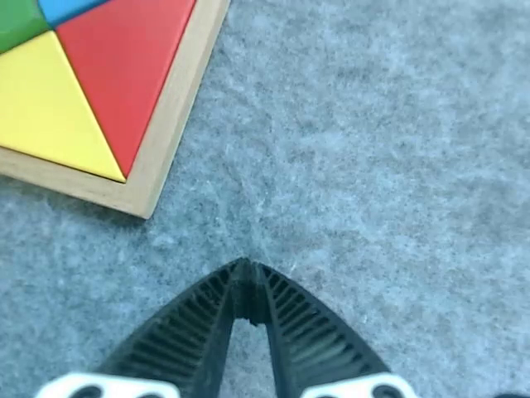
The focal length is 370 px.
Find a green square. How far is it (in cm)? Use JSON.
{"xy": [22, 22], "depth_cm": 14.3}
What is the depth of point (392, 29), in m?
0.15
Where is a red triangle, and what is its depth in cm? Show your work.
Pixel: (120, 45)
Edge pixels: (65, 51), (160, 88)
Size in the image = sqrt((160 - 65)^2 + (88 - 51)^2) = 102 px
Real size: about 3.9 cm
Depth = focal length * real size / size in the image = 370 * 3.9 / 102 = 14.1 cm
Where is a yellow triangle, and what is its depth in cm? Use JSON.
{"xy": [48, 122], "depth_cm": 13.6}
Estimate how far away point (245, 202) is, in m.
0.14
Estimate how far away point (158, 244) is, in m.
0.14
